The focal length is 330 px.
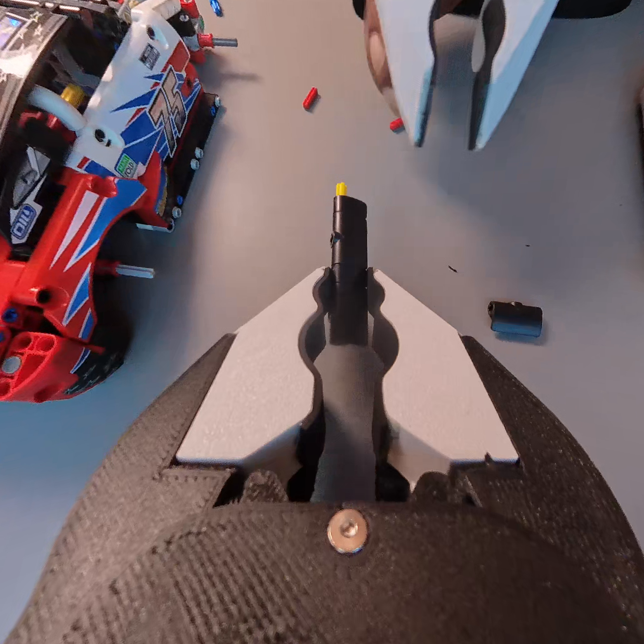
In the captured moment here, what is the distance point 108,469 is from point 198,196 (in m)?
0.16

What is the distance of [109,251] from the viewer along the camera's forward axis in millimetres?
180

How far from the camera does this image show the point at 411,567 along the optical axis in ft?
0.16

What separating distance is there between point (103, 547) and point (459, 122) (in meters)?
0.25

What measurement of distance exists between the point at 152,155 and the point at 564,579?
0.673ft

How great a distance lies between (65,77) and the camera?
174mm

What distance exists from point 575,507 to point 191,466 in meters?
0.07

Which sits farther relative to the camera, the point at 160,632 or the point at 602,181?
the point at 602,181

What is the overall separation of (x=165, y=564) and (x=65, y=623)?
0.01 metres

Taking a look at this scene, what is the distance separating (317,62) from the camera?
213mm

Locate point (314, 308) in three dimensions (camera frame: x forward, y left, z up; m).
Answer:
(0.107, 0.001, 0.005)

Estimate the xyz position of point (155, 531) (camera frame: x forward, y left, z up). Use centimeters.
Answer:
(5.8, 2.6, -3.3)

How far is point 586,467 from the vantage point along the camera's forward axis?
0.06m

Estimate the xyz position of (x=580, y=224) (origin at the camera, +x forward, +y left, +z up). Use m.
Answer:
(0.173, -0.148, 0.057)

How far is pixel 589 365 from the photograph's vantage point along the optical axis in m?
0.15

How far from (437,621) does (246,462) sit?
3.9 cm

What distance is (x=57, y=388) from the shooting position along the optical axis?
136 mm

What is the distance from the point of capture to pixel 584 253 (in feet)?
0.55

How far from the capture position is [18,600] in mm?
142
